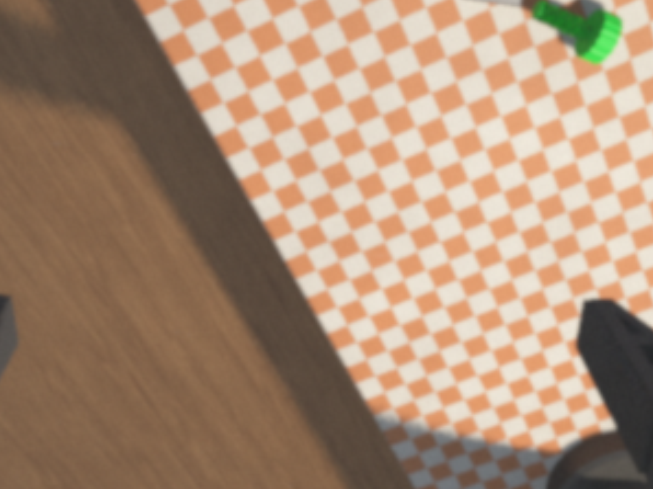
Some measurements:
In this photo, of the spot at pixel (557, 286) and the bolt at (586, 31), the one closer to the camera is the bolt at (586, 31).
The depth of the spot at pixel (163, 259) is 50 inches.
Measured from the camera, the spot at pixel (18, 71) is 44 inches away.
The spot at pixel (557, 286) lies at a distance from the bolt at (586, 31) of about 6 inches.
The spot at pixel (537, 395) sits 20 inches from the camera.
